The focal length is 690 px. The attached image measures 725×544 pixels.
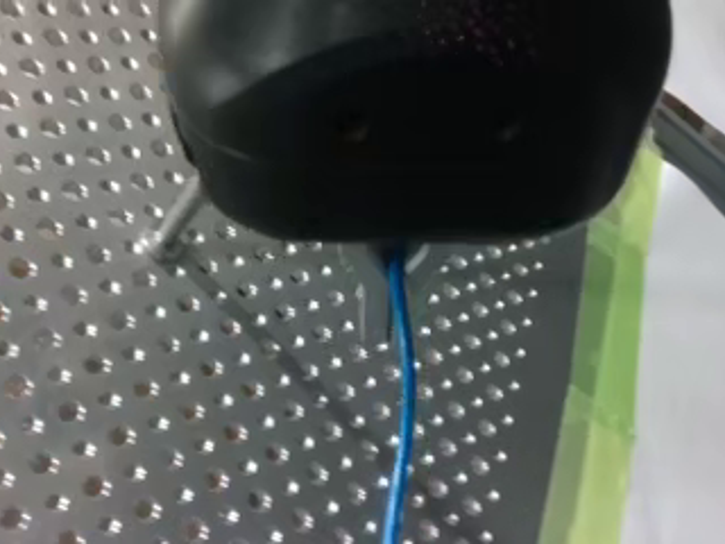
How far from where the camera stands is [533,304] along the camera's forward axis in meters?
0.393

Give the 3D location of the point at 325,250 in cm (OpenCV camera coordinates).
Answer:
(-1.8, -1.0, 33.3)

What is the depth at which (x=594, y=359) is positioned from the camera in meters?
0.403

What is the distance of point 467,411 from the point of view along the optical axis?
0.343 meters

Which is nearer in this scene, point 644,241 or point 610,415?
point 610,415

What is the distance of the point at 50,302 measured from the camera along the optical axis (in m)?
0.258

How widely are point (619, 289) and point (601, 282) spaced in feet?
0.052

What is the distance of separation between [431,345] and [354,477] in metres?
0.080

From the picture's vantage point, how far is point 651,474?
395mm

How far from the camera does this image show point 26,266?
25.9cm

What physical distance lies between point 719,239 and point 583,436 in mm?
226

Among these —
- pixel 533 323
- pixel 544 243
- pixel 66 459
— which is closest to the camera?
pixel 66 459

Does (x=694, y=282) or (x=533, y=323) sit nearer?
(x=533, y=323)

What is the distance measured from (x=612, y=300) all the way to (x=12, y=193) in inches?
13.28

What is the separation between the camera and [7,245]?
25.8 cm

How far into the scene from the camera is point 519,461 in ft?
1.145

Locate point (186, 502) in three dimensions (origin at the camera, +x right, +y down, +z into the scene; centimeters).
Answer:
(-6.7, 8.8, 25.9)

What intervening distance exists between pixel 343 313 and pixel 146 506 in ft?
0.403

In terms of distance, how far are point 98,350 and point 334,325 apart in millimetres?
106

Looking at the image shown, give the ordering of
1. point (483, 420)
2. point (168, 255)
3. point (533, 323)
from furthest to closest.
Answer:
point (533, 323) > point (483, 420) > point (168, 255)

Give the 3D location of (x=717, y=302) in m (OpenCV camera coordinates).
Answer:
(0.245, 0.021, 0.487)

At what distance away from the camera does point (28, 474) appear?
0.235 m

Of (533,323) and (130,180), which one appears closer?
(130,180)
